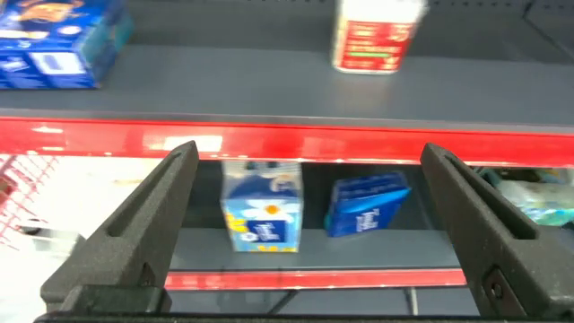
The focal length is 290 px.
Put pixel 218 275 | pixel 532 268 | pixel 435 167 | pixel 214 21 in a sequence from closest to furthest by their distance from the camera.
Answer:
pixel 532 268 < pixel 435 167 < pixel 214 21 < pixel 218 275

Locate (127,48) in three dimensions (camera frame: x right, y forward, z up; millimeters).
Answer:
(-207, 384, 148)

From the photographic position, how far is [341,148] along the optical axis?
0.302 meters

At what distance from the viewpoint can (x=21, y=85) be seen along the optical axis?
309mm

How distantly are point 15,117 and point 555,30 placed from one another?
732 millimetres

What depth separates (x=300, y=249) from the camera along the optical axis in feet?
2.104

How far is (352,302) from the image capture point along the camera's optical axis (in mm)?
913

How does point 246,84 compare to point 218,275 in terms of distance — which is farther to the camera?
point 218,275

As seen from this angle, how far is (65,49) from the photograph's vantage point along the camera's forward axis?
0.926 ft

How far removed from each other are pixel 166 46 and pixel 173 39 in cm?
2.1

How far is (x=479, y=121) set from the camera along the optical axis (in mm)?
314

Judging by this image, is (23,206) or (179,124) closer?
(179,124)

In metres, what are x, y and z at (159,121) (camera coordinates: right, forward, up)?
(-0.126, 0.293, 0.039)

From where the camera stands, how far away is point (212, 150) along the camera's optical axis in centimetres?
29.6

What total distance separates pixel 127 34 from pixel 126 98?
13.5 cm

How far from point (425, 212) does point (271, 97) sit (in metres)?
0.559

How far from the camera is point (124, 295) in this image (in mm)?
62

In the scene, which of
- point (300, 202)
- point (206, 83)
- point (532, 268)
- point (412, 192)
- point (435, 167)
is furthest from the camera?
point (412, 192)

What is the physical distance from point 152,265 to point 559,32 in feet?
2.104

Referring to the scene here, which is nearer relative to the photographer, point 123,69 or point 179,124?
point 179,124

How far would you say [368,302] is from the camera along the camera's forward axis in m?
0.914

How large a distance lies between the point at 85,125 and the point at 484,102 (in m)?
0.430

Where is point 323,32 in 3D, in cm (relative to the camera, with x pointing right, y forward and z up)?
(5.5, 43.3, 18.9)
